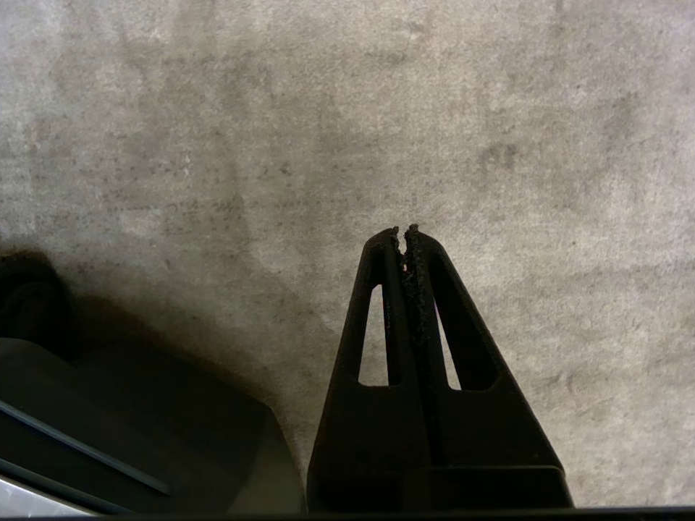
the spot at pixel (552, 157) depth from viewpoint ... 0.403m
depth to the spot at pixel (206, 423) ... 0.370m
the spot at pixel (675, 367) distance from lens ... 0.483m
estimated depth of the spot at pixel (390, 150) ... 0.404m
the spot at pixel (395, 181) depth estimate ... 0.414m
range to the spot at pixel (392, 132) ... 0.399m
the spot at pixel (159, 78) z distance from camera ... 0.387m
